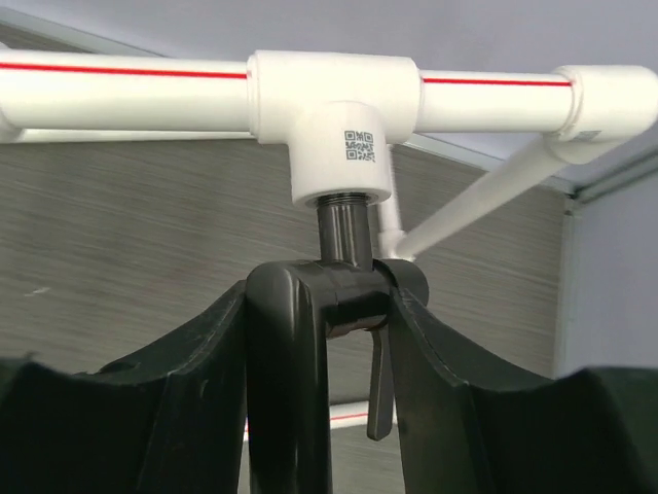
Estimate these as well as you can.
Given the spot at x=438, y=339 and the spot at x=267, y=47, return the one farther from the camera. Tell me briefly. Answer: Farther: the spot at x=267, y=47
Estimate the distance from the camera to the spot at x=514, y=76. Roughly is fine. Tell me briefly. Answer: Close to 17 cm.
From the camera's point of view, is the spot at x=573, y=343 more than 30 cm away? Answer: yes
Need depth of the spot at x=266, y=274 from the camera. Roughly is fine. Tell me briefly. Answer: The camera is 12 cm from the spot at x=266, y=274.
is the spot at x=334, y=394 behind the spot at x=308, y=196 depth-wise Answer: yes
